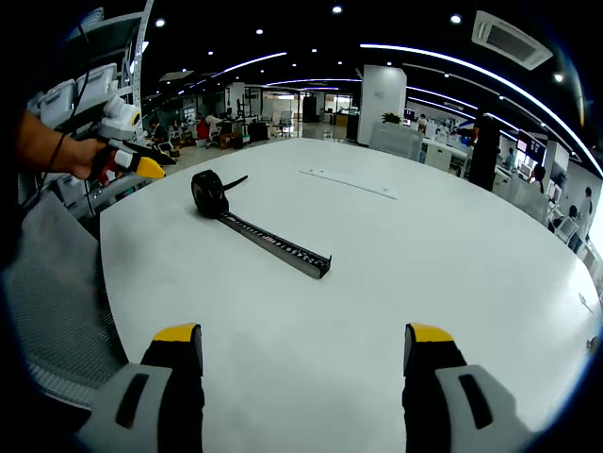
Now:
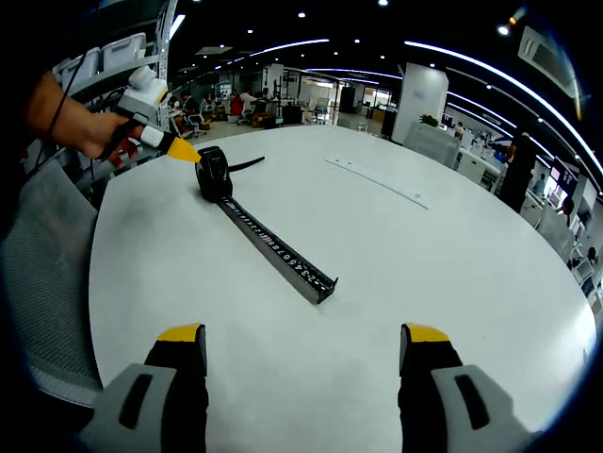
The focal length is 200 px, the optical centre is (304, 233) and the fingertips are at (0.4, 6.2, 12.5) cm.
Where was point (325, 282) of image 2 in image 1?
[322, 260]
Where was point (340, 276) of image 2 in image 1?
[332, 257]
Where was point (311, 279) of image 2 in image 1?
[311, 261]
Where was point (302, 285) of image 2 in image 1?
[305, 266]
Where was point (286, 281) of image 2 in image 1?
[291, 266]
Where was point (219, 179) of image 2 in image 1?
[216, 198]
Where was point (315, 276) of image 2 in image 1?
[313, 259]
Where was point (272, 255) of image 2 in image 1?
[276, 250]
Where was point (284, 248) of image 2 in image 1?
[284, 243]
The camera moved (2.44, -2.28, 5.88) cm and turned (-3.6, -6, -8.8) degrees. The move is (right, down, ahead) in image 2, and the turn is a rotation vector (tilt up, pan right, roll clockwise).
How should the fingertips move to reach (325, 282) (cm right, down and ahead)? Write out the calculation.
Match in image 1: (322, 260)
Lens distortion: small
Without the rotation = (322, 260) rotated by (3.6, 6, 8.8) degrees = (340, 252)
Shift in y = 252 - 282 = -30 px
Pixels from centre = 252 - 233 = 19 px
Depth = (focal length * move down - pixels from centre * move ahead) / shift = (200 * (-2.28) - 19 * 5.88) / (-30) = (-456 - 111.72) / (-30) = -567.72 / (-30) = 18.9 cm
Right of the camera = (x - centre x) * depth / focal length = (325 - 304) * 18.9 / 200 = 2.0 cm
Down from the camera = (y - centre y) * depth / focal length = (282 - 233) * 18.9 / 200 = 4.6 cm
From the fingertips = (right, down, depth) - fingertips = (2.0, 4.6, 18.9) - (0.4, 6.2, 12.5) = (1.6, -1.6, 6.4) cm
Between the fingers? no
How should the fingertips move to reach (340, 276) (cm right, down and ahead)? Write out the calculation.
Match in image 1: (332, 257)
Lens distortion: small
Without the rotation = (332, 257) rotated by (3.6, 6, 8.8) degrees = (350, 250)
Shift in y = 250 - 276 = -26 px
Pixels from centre = 250 - 233 = 17 px
Depth = (focal length * move down - pixels from centre * move ahead) / shift = (200 * (-2.28) - 17 * 5.88) / (-26) = (-456 - 99.96) / (-26) = -555.96 / (-26) = 21.4 cm
Right of the camera ~ 4.0 cm
Down from the camera ~ 4.8 cm
From the fingertips = (right, down, depth) - fingertips = (4.0, 4.8, 21.4) - (0.4, 6.2, 12.5) = (3.6, -1.4, 8.9) cm
Between the fingers? no
